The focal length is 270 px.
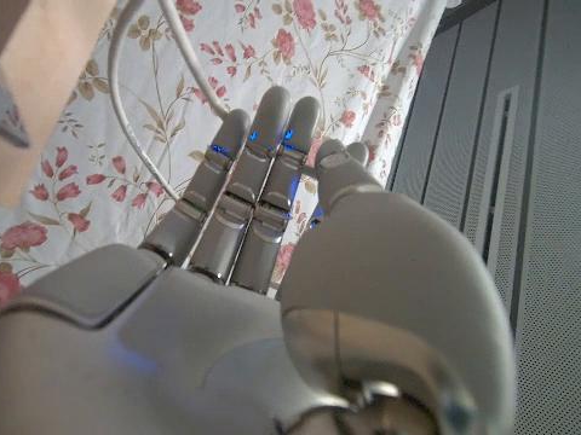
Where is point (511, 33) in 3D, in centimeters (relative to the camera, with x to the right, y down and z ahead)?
(117.1, -92.2, 168.4)

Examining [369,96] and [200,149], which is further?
[369,96]

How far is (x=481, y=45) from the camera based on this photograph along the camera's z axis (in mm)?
1783

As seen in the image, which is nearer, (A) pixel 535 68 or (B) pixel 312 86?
(B) pixel 312 86

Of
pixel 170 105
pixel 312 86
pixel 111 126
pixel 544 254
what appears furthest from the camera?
pixel 544 254

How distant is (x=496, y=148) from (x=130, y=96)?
5.173 ft

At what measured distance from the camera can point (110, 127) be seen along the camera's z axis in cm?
33.6

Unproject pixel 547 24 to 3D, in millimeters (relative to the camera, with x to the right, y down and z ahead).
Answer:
(1245, -879, 1566)

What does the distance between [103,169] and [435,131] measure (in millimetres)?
1776

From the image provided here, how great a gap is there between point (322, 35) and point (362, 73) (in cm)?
12.9

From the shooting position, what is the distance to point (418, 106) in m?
1.88

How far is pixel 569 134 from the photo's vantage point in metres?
1.24

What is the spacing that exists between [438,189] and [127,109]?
1511mm

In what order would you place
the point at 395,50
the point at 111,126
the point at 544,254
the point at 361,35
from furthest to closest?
the point at 544,254, the point at 395,50, the point at 361,35, the point at 111,126

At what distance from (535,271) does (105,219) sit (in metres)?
1.36

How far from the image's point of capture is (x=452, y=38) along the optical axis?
1.95 meters

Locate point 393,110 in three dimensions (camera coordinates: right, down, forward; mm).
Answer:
(253, -249, 734)

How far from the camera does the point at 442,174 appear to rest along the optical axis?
5.042ft

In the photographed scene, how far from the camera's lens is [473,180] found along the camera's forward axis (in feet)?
4.62

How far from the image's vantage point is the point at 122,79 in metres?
0.35

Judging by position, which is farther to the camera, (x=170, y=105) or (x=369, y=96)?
(x=369, y=96)

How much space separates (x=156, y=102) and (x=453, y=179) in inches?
58.38

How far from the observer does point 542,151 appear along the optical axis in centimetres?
127.5
